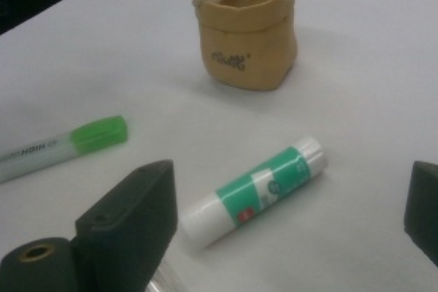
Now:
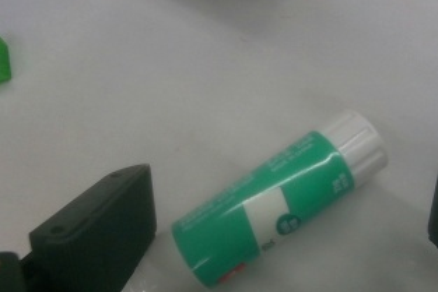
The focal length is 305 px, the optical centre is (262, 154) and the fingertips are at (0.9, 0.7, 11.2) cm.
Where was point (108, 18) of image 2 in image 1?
[182, 109]
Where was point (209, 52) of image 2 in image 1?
[235, 121]
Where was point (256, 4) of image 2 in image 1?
[263, 99]
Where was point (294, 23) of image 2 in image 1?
[284, 105]
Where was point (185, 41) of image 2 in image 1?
[222, 117]
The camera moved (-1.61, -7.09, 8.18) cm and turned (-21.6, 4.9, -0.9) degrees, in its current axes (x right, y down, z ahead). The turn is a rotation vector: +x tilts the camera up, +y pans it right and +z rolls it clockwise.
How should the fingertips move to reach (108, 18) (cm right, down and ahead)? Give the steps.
Match in image 1: (182, 109)
Lens distortion: small
Corrected for the turn = (182, 109) rotated by (21.6, -4.9, 0.9) degrees = (141, -27)
Shift in y = -27 - 18 = -45 px
Pixels from centre = -27 - 154 = -181 px
Depth = (focal length × move down - pixels from centre × move ahead) / shift = (305 × (-7.09) - (-181) × 8.18) / (-45) = (-2162.45 - (-1480.58)) / (-45) = -681.87 / (-45) = 15.2 cm
Right of the camera = (x - centre x) × depth / focal length = (108 - 262) × 15.2 / 305 = -7.7 cm
Down from the camera = (y - centre y) × depth / focal length = (18 - 154) × 15.2 / 305 = -6.8 cm
Offset = (right, down, depth) - fingertips = (-7.7, -6.8, 15.2) - (0.9, 0.7, 11.2) = (-8.6, -7.5, 4.0) cm
Between the fingers? no
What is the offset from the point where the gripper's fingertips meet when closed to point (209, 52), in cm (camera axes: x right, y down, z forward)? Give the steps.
Match in image 1: (235, 121)
Lens distortion: small
Corrected for the turn = (235, 121) rotated by (21.6, -4.9, 0.9) degrees = (205, -9)
Shift in y = -9 - 52 = -61 px
Pixels from centre = -9 - 154 = -163 px
Depth = (focal length × move down - pixels from centre × move ahead) / shift = (305 × (-7.09) - (-163) × 8.18) / (-61) = (-2162.45 - (-1333.34)) / (-61) = -829.11 / (-61) = 13.6 cm
Right of the camera = (x - centre x) × depth / focal length = (209 - 262) × 13.6 / 305 = -2.4 cm
Down from the camera = (y - centre y) × depth / focal length = (52 - 154) × 13.6 / 305 = -4.5 cm
Offset = (right, down, depth) - fingertips = (-2.4, -4.5, 13.6) - (0.9, 0.7, 11.2) = (-3.3, -5.2, 2.4) cm
Between the fingers? no
